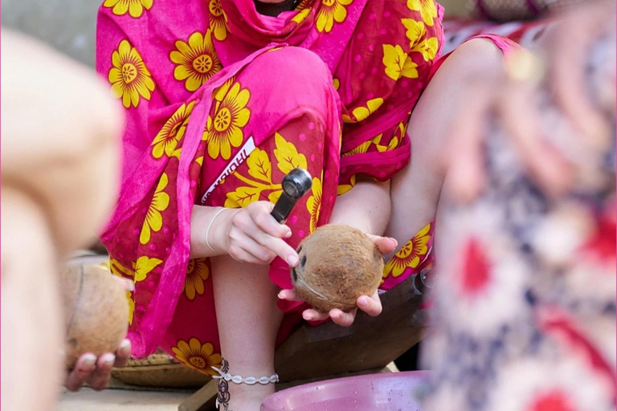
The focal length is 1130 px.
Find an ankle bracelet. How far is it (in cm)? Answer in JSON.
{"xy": [246, 379], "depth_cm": 166.9}
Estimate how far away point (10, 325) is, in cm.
94.9
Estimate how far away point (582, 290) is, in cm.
101.2
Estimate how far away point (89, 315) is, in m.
1.122
